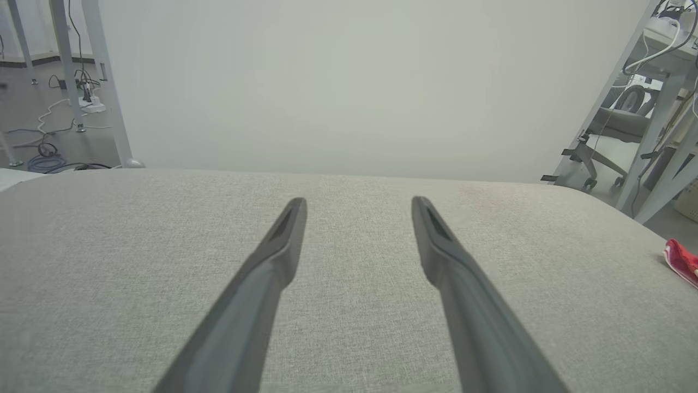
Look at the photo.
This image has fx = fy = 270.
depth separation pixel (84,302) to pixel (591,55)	43.5 cm.
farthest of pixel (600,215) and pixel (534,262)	Pixel (600,215).
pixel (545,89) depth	66.5 cm.
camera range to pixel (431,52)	58.0 cm.
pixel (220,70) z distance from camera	53.9 cm.
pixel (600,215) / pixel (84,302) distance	73.5 cm.
